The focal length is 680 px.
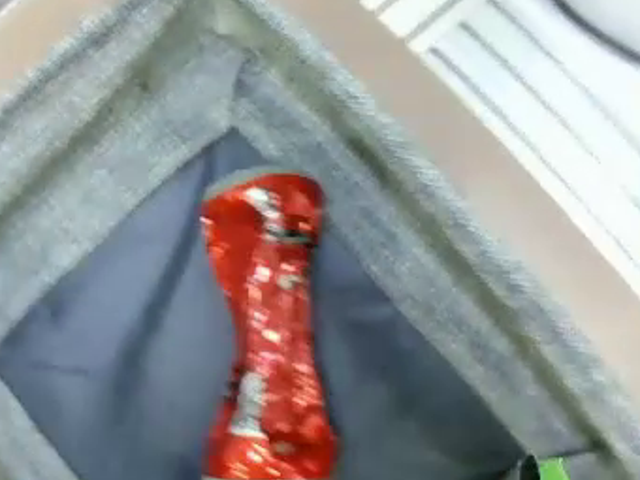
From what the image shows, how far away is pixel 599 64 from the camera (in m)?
0.456

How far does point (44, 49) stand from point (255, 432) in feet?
0.746

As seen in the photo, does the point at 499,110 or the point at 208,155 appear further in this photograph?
the point at 499,110

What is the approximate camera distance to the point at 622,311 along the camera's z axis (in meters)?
0.296

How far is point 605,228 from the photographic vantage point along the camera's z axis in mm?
444

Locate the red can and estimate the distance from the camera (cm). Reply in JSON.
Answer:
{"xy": [268, 334], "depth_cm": 25.4}

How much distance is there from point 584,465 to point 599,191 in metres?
0.238

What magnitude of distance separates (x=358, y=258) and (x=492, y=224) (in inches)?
2.53

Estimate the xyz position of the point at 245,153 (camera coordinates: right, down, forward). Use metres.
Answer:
(-0.033, -0.039, 0.306)

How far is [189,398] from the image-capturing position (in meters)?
0.290

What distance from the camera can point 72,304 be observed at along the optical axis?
0.299 m

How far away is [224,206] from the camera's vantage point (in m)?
0.263

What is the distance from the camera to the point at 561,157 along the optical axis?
453mm

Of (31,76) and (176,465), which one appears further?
(176,465)

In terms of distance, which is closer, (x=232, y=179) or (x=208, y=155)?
(x=232, y=179)

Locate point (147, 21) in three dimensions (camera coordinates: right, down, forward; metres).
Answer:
(-0.069, -0.090, 0.262)

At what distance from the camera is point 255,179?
0.259 meters

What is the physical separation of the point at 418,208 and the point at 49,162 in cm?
15.7
